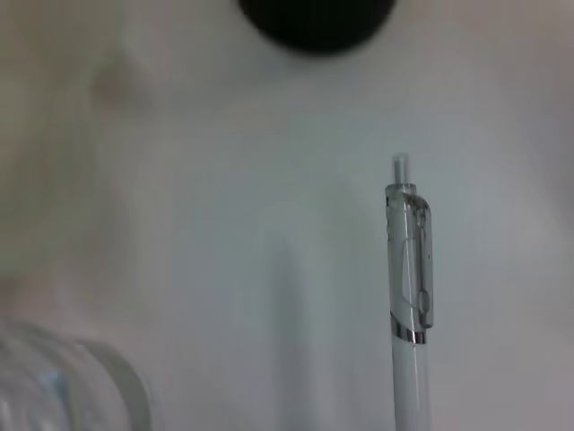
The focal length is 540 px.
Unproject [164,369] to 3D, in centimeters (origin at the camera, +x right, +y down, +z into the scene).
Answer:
(-4.7, 6.1, 22.1)

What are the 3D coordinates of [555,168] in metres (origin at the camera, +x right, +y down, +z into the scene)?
(0.133, -0.024, 0.266)

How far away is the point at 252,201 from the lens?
9.55 inches

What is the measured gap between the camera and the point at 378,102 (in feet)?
0.862

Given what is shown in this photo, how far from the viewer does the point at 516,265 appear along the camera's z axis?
251 millimetres

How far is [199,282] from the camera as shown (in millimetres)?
231

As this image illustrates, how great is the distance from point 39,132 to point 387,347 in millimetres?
176

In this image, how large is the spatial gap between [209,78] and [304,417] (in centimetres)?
15.5

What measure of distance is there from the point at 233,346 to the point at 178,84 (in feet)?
0.394

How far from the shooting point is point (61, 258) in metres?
0.226

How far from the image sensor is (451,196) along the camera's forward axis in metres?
0.256

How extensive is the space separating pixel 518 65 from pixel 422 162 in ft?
0.248

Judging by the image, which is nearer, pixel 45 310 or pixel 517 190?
pixel 45 310

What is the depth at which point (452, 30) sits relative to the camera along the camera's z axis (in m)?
0.278

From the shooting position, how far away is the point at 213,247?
235mm

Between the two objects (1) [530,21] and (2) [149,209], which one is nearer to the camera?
(2) [149,209]

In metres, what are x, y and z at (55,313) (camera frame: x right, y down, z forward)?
(-0.090, 0.038, 0.220)

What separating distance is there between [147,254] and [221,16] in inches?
4.70

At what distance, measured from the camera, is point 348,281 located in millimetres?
239

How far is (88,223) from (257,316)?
0.267 ft
